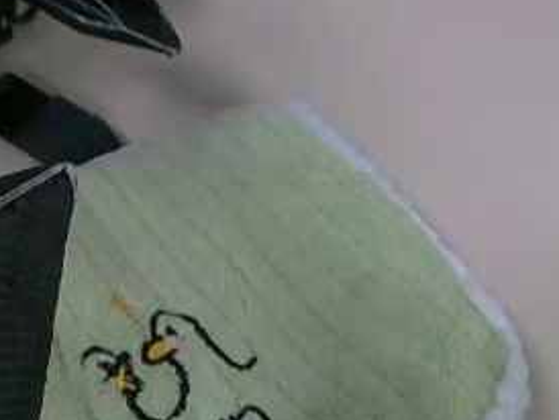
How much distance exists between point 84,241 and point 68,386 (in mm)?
52

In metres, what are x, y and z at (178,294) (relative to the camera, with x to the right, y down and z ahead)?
(-0.032, 0.027, 0.262)

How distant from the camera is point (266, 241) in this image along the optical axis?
0.926ft

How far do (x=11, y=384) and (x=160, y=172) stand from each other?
21.7 cm

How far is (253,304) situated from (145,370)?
4.1 centimetres

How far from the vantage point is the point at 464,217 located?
0.30 m

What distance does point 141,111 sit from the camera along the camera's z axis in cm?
32.3

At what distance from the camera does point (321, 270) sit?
0.28 meters

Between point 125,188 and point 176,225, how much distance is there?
0.082 ft

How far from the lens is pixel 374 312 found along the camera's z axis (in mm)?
270

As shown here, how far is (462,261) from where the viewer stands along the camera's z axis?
0.29 meters

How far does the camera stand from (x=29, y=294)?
0.09m

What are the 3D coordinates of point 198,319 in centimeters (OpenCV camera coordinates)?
(-2.5, 3.4, 25.8)

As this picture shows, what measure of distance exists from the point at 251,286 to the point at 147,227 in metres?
0.04

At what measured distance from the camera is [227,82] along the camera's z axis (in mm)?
342

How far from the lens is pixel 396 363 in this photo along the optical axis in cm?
25.7

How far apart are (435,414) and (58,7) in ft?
0.55

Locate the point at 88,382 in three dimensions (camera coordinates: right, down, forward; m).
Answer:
(-0.056, 0.051, 0.243)
